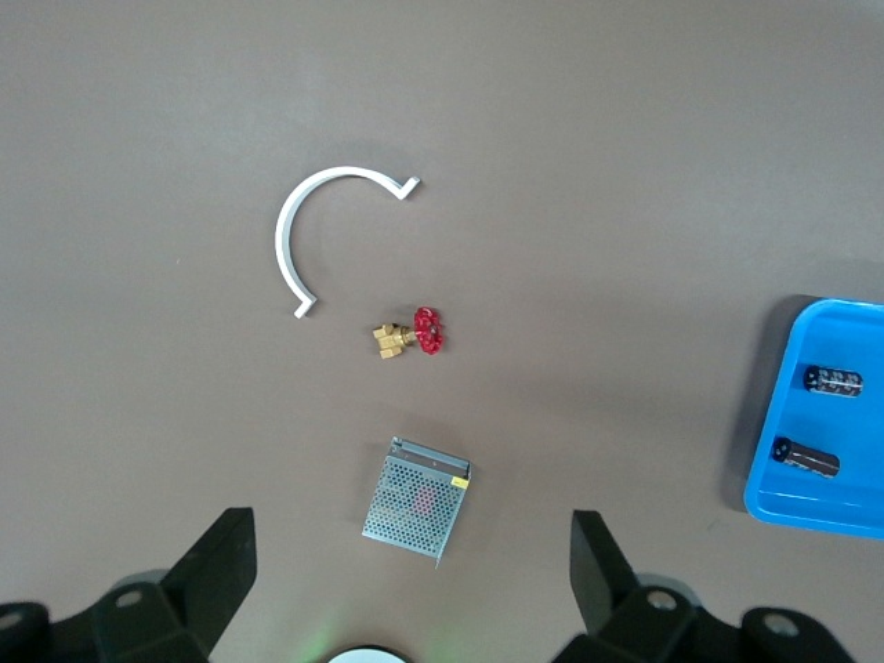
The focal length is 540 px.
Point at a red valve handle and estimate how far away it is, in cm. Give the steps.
Position in the image: (428, 328)
Opposite edges: (423, 306), (433, 354)
Size in the image = √((433 - 423)² + (354 - 306)²) = 49 px
Real size ≈ 5.2 cm
Distance from the camera = focal length × real size / size in the image = 540 × 5.2 / 49 = 57.3 cm
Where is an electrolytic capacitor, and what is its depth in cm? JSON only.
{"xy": [823, 463], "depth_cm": 59.4}
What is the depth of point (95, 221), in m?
0.603
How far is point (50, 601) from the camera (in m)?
0.719
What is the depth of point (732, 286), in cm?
58.5
